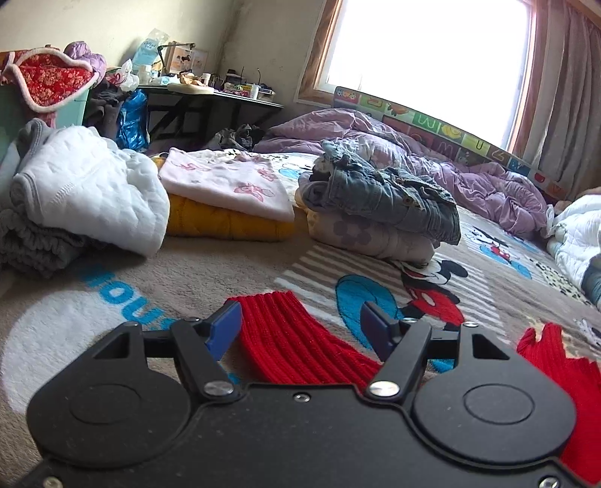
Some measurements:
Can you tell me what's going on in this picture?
A black gripper is held over a bed with a cartoon-patterned blanket, where folded clothes sit in piles near a bright window and a cluttered table.

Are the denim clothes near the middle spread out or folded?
They are folded and stacked on top of another folded item.

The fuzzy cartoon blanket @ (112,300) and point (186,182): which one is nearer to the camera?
The fuzzy cartoon blanket @ (112,300)

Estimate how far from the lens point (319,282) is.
Roughly 309 mm

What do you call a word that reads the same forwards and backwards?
A palindrome

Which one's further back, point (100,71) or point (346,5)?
Point (346,5)

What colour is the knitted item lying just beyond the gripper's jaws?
It is bright red.

